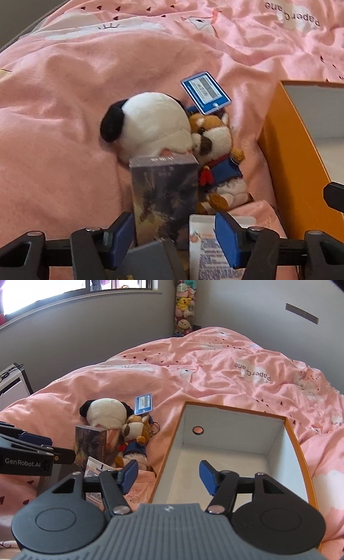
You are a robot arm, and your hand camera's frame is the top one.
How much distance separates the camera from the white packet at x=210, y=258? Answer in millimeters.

210mm.

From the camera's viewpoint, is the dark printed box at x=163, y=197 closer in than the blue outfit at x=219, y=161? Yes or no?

Yes.

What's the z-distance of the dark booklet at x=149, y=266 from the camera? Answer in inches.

6.9in.

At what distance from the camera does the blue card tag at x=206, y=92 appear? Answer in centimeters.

32.0cm.

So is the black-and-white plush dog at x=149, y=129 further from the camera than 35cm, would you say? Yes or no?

No.

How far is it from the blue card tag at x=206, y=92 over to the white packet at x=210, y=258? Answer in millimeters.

193mm.

